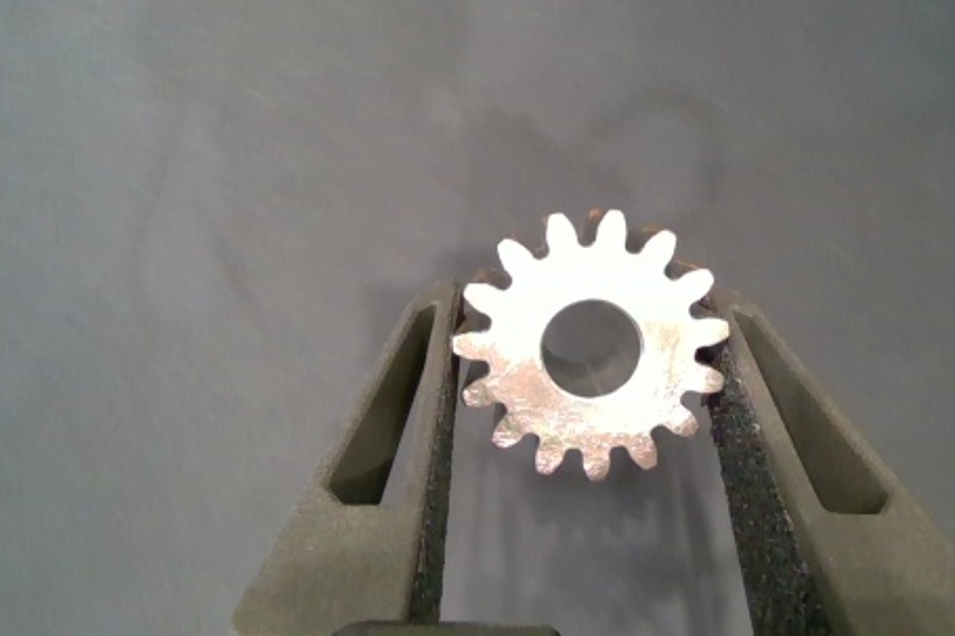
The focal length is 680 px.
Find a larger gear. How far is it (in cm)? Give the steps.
Pixel: (578, 273)
Endpoints: (565, 216), (613, 449)
Size in pixels = sqrt((613 - 565)^2 + (449 - 216)^2) = 238 px
Real size: about 3.6 cm
Distance from the camera = focal length * real size / size in pixels = 680 * 3.6 / 238 = 10.3 cm
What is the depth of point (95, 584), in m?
0.188
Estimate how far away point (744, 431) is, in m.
0.094
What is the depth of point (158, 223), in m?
0.182
